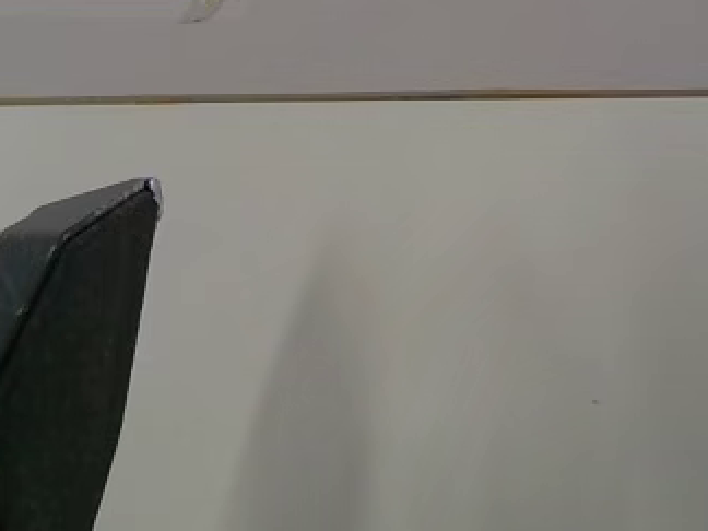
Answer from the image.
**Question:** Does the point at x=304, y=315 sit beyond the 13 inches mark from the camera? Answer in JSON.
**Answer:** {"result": false}

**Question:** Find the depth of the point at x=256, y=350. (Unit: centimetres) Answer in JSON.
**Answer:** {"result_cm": 15.5}

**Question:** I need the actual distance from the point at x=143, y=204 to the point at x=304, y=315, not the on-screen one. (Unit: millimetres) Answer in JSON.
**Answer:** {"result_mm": 64}

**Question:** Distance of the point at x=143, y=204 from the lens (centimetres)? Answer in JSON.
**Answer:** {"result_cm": 9.6}

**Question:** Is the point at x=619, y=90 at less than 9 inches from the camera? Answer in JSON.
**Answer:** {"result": true}

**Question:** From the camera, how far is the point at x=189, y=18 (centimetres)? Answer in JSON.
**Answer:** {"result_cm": 23.2}

